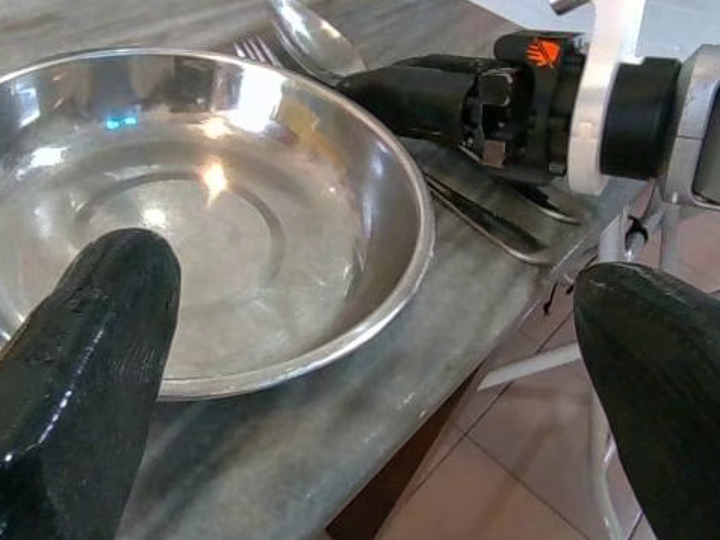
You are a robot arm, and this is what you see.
Is the gap between the camera and point 321,387 smaller than 0.3 meters? Answer in JSON.
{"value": true}
Could you estimate how far point 32,43 is from the camera (m)? Answer in JSON.
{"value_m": 0.275}
Is point 596,97 or is point 345,375 the farther one from the camera? Answer in JSON.
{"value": "point 596,97"}
What distance is there between point 170,200 and point 32,43 (m)? Answer in JSON.
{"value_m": 0.132}
Distance of point 527,99 from the lens (m)? Answer in JSON.
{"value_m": 0.235}
